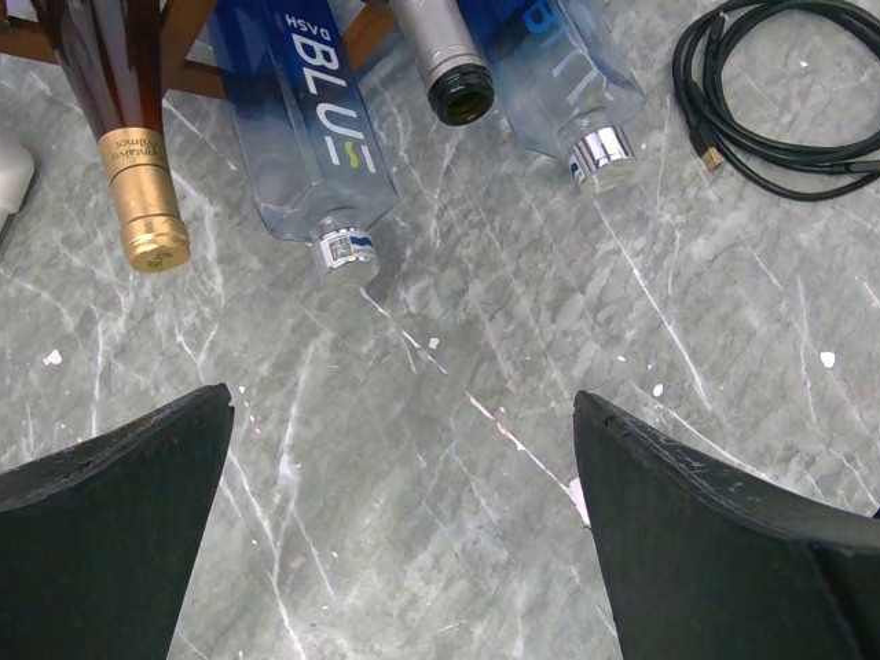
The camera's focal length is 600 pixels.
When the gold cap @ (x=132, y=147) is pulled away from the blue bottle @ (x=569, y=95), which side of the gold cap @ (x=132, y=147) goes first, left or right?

Left.

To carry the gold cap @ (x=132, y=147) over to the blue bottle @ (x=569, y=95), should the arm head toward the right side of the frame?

Yes.

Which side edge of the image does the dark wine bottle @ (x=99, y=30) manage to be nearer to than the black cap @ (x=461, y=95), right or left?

Left.

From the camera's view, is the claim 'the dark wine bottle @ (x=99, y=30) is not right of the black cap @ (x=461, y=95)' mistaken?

No.

